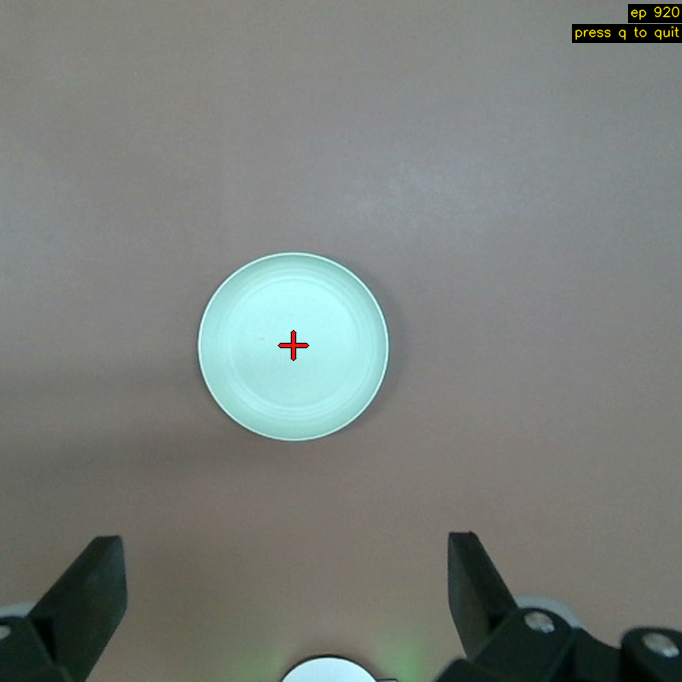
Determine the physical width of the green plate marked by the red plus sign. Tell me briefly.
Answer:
Probably around 22.5 cm.
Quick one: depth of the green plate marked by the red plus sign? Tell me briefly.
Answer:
Roughly 66.2 cm from the viewpoint.
